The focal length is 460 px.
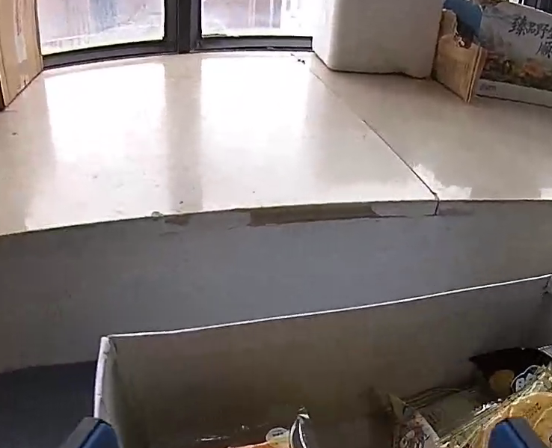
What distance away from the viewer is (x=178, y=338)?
0.726 ft

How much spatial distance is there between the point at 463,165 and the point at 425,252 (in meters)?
0.10

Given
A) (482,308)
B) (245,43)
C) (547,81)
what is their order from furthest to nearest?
(245,43) > (547,81) > (482,308)

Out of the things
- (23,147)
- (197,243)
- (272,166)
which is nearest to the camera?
(197,243)

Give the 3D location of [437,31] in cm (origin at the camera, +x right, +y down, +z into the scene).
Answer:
(23.5, -29.6, 62.1)

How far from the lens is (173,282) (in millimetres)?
318

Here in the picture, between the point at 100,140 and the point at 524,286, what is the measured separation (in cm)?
37.0

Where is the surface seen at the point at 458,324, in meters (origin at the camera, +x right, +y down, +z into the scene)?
(0.113, 0.061, 0.265)

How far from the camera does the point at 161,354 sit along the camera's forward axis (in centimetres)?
22.3

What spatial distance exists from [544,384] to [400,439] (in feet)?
0.29

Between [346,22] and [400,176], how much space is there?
0.35m

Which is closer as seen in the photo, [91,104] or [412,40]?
[91,104]

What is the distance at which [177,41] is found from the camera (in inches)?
29.25

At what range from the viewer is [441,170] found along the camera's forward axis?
0.38 meters

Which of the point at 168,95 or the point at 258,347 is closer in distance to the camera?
the point at 258,347

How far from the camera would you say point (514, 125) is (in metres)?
0.52

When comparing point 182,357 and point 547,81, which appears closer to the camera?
point 182,357

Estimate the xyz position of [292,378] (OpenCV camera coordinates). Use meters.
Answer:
(0.009, 0.088, 0.253)

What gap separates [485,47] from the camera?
576 millimetres

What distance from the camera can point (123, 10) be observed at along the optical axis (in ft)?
2.36

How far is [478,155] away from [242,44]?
1.645ft

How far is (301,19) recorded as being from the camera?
79.8 cm

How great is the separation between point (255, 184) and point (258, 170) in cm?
2.4
